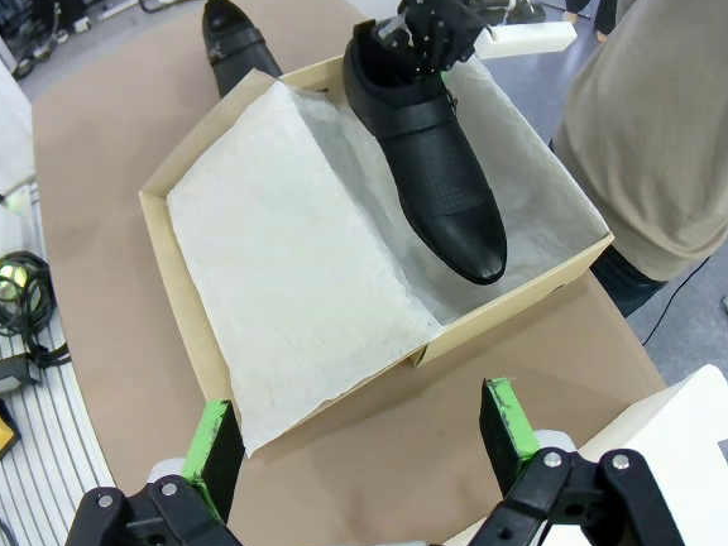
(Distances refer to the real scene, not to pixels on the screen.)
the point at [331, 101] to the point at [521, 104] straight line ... 61.9 inches
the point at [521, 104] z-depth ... 71.7 inches
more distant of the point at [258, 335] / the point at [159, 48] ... the point at [159, 48]
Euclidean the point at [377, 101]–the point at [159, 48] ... 21.4 inches
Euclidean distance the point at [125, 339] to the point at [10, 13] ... 127.5 inches
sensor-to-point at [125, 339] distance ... 18.8 inches
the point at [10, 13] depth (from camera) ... 81.0 inches
